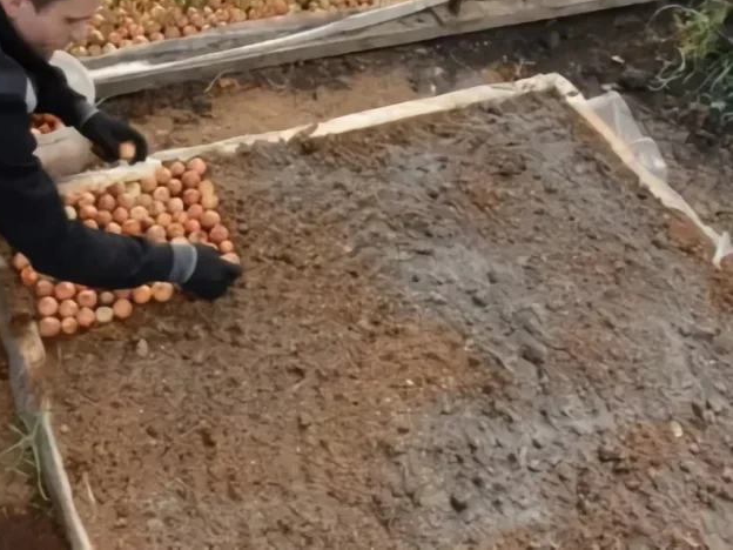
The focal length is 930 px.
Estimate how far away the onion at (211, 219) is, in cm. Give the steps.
Edge pixels: (199, 220), (221, 220)
True size ≈ 4.2 cm
Size in the image = 221 - 199 = 22 px
Distance = focal length · true size / size in the image = 930 · 4.2 / 22 = 177.5 cm
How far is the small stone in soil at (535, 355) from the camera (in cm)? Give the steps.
Edge pixels: (521, 354), (547, 354)
True size ≈ 4.8 cm
Size in the image = 547 - 521 = 26 px
Distance = focal length · true size / size in the image = 930 · 4.8 / 26 = 171.7 cm
